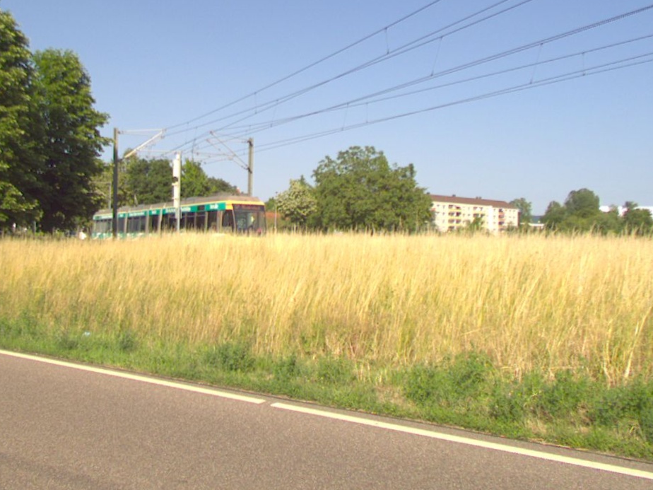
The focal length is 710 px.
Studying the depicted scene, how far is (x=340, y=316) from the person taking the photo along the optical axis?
9.09m

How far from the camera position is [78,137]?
31.8 m

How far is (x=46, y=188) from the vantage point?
1187 inches

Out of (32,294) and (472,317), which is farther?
(32,294)

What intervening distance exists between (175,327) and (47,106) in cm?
2846

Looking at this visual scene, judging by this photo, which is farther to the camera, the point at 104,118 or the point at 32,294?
the point at 104,118

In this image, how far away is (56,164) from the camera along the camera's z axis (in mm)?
31698

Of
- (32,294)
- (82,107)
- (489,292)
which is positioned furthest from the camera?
(82,107)

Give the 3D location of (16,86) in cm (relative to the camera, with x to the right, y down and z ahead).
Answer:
(-1207, -603, 2588)

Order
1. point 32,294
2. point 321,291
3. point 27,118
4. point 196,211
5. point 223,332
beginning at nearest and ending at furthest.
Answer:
point 223,332 → point 321,291 → point 32,294 → point 27,118 → point 196,211

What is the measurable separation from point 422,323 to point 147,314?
4.34 metres

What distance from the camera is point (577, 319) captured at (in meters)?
7.28

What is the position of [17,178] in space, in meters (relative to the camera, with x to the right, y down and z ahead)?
(-12.06, -2.52, 25.99)

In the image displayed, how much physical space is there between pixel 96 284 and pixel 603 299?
26.3 feet

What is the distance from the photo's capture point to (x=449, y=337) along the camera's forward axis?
7.68m

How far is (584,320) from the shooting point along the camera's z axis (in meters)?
7.34

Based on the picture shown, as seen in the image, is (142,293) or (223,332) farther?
(142,293)

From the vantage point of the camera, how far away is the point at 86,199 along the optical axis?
31.6 m

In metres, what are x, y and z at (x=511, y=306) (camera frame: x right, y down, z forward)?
(1.98, 0.65, 8.25)

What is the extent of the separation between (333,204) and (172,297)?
67.5m

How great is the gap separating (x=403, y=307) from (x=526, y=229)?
4.79 meters

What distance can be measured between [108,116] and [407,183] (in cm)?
4946

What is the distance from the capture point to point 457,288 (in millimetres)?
10456
